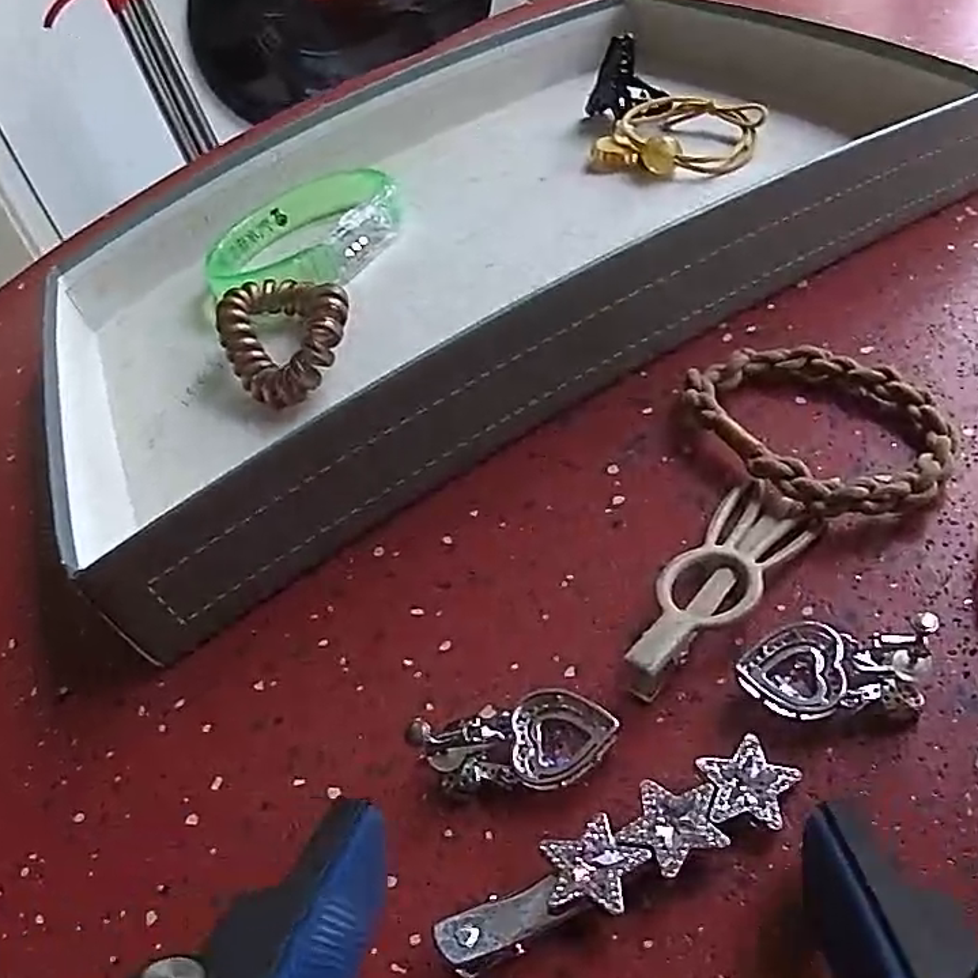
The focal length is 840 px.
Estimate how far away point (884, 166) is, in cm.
19.4
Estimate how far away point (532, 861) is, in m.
0.13
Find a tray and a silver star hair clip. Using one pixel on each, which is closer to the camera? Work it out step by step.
Tray: pixel (852, 161), depth: about 18.7 cm
Silver star hair clip: pixel (678, 823), depth: about 12.5 cm
Compare the depths: 12.5 < 18.7
Answer: silver star hair clip
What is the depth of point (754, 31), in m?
0.28
